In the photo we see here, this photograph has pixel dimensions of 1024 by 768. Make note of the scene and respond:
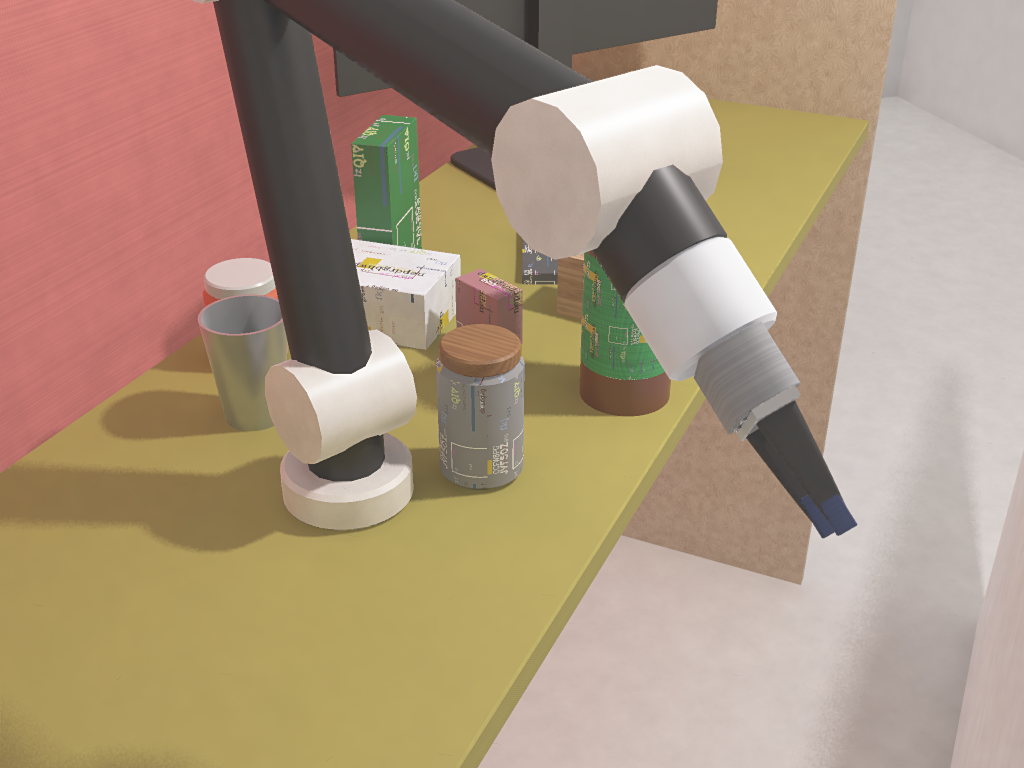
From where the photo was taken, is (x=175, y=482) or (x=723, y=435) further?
(x=723, y=435)

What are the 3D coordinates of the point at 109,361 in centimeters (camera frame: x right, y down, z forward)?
(-47.1, -2.6, 140.3)

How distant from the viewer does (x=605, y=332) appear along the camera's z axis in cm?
109.2

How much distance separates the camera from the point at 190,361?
1.217 metres

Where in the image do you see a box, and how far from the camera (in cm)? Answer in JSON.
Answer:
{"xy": [388, 182], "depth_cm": 127.9}

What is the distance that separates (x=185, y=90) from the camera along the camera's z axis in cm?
142.2

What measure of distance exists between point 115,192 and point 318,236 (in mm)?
556

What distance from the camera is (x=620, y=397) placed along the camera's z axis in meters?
1.120

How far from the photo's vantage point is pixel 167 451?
1.077 m

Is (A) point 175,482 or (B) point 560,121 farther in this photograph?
(A) point 175,482

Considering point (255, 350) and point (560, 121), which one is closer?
point (560, 121)

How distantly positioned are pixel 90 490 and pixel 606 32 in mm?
992

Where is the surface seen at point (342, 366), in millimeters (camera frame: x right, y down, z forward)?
(-132, -14, 933)

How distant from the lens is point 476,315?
1.197 m

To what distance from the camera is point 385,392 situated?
3.118 ft

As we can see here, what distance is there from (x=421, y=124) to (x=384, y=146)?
739 millimetres

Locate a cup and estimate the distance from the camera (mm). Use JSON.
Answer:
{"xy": [243, 354], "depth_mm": 1054}

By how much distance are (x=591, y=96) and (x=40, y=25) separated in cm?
81.3

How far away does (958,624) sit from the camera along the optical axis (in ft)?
7.387
